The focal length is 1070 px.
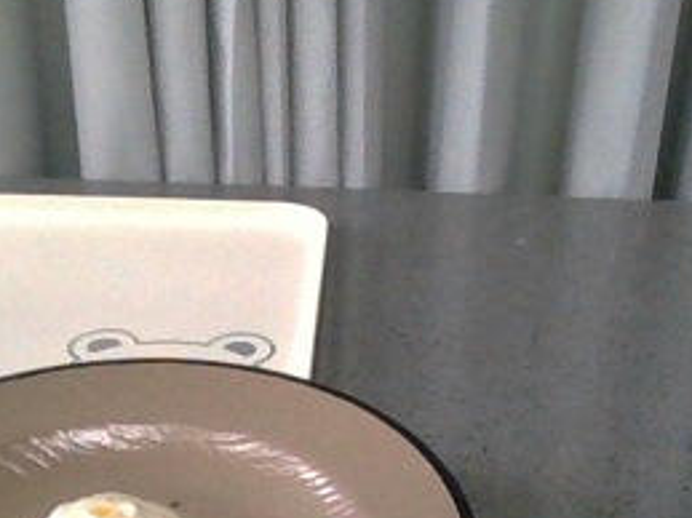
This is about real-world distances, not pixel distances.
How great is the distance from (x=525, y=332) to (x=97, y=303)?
0.733 ft

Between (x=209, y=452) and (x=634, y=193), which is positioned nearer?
(x=209, y=452)

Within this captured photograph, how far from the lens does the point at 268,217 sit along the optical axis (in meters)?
0.663

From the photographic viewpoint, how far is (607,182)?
737mm

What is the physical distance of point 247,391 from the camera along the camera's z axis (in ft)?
1.288

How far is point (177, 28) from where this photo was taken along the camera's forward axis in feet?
2.296

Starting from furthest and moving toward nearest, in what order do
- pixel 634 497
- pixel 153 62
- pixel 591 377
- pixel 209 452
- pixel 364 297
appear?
pixel 153 62 → pixel 364 297 → pixel 591 377 → pixel 634 497 → pixel 209 452

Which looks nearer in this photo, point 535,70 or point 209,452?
point 209,452

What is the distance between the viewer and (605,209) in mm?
717

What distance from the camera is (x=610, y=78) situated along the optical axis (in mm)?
714

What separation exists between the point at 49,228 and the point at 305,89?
189 mm

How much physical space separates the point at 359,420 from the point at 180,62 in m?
0.399

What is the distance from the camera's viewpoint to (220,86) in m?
0.713

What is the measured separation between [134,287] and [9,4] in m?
0.251

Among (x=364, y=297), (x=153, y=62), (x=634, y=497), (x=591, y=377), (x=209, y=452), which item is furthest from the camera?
(x=153, y=62)

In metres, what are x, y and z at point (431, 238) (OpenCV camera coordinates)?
(0.052, -0.011, 0.661)

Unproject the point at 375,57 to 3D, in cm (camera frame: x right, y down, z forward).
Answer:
(1.8, -12.7, 70.3)

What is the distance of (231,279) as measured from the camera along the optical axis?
1.949 feet

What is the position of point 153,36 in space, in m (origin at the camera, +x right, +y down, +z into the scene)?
(-0.125, -0.143, 0.710)

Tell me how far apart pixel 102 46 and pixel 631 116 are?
1.135 feet

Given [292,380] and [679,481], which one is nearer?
[292,380]

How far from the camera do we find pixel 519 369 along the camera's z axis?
508 mm

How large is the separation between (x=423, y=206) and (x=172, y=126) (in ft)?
0.580
